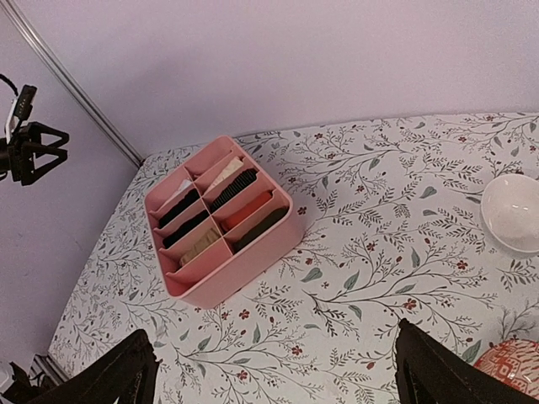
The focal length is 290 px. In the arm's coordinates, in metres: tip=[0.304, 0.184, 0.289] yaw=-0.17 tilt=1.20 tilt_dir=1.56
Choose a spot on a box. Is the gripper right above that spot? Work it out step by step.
Box: at (253, 257)
Spot straight below the gripper: (366, 382)
Offset right in the picture ~ -0.124 m
Offset up in the picture ~ 0.187 m
Picture right, in the arm's axes = (cos(yaw), sin(yaw)) = (cos(-0.17), sin(-0.17)) = (0.986, -0.169)
Picture up, in the arm's axes = (-sin(yaw), cos(yaw)) = (0.169, 0.986)
Move = offset right * picture right + offset up * picture up = -0.124 * (0.986, -0.169) + 0.187 * (0.169, 0.986) = (-0.091, 0.205) m
Goal = tip + move = (0.304, 0.184) + (-0.091, 0.205) = (0.213, 0.389) m
Length of the move = sqrt((-0.091)**2 + 0.205**2) = 0.224 m
Lined up (within 0.02 m)? 0.224 >= 0.02, so no
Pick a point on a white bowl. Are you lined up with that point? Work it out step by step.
White bowl: at (514, 213)
Spot straight below the gripper: (366, 382)
Offset right in the picture ~ 0.251 m
Offset up in the picture ~ 0.152 m
Picture right, in the arm's axes = (cos(yaw), sin(yaw)) = (cos(-0.17), sin(-0.17)) = (0.986, -0.169)
Picture up, in the arm's axes = (-sin(yaw), cos(yaw)) = (0.169, 0.986)
Move = offset right * picture right + offset up * picture up = 0.251 * (0.986, -0.169) + 0.152 * (0.169, 0.986) = (0.273, 0.107) m
Goal = tip + move = (0.304, 0.184) + (0.273, 0.107) = (0.577, 0.291) m
Length of the move = sqrt(0.273**2 + 0.107**2) = 0.293 m
Lined up (within 0.02 m)? 0.293 >= 0.02, so no
